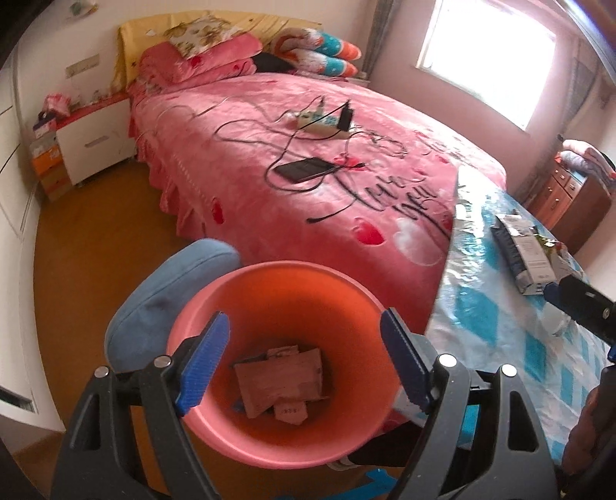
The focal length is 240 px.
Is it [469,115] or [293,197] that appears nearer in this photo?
[293,197]

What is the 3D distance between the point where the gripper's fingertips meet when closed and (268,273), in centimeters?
13.3

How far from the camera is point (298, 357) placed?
36.0 centimetres

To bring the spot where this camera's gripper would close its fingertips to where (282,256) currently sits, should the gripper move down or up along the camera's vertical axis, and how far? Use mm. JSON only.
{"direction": "up", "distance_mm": 26}

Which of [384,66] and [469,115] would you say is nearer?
[469,115]

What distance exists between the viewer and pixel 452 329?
0.167 meters

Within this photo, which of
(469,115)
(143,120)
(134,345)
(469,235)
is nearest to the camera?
(134,345)

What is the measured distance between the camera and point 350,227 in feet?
1.151

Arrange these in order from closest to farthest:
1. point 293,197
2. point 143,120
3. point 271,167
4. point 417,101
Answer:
1. point 293,197
2. point 271,167
3. point 143,120
4. point 417,101

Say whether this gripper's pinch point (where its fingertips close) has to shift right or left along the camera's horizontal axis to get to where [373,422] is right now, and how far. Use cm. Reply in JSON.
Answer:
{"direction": "right", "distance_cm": 6.4}

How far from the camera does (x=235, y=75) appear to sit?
1.141 meters

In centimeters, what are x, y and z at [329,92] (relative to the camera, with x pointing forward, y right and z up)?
(112.2, 14.2, 91.0)

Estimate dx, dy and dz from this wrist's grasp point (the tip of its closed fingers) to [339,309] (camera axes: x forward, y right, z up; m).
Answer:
(0.155, 0.044, -0.037)

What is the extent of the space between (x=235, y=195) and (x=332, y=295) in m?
0.275

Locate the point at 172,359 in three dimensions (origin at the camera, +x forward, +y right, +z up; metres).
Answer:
(0.072, -0.050, -0.041)

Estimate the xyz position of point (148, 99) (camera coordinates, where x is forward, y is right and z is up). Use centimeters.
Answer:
(84.2, -82.3, 80.3)

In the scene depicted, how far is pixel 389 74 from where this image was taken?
2.141 meters

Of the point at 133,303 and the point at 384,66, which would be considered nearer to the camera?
the point at 133,303

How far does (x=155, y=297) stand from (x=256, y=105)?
2.672ft

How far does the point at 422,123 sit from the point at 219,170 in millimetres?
1227

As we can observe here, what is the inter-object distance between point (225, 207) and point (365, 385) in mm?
390

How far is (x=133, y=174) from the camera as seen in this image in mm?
1115

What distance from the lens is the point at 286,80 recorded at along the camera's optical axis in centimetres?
121.1

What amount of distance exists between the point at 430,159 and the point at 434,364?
78.5 centimetres

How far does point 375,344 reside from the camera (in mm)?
249

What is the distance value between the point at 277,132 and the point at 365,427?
660 mm

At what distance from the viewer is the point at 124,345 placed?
0.206 metres
